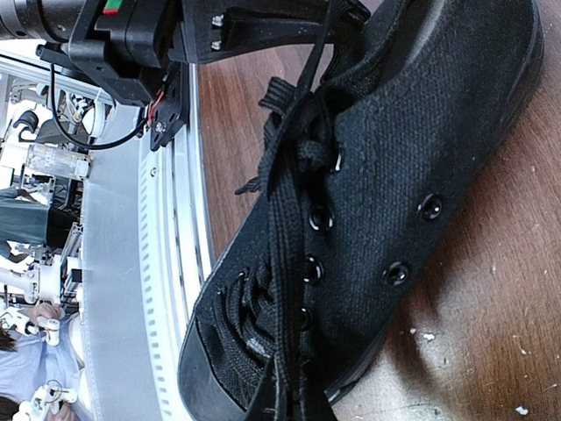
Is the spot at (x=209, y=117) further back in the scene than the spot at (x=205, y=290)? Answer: Yes
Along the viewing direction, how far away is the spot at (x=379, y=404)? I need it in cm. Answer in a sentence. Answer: Measured from the camera, the spot at (x=379, y=404) is 10.6 centimeters away.
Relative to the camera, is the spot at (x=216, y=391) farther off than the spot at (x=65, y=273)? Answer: No
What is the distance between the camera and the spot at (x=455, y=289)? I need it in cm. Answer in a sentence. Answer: Relative to the camera, the spot at (x=455, y=289) sits at a depth of 9.7 centimeters.
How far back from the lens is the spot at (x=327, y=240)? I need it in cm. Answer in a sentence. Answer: The spot at (x=327, y=240) sits 8.0 centimeters from the camera.
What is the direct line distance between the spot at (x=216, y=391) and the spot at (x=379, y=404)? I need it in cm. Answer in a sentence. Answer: The spot at (x=216, y=391) and the spot at (x=379, y=404) are 7.1 centimeters apart.
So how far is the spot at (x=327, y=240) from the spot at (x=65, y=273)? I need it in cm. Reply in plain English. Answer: Straight-line distance, the spot at (x=327, y=240) to the spot at (x=65, y=273): 84.8 centimeters.
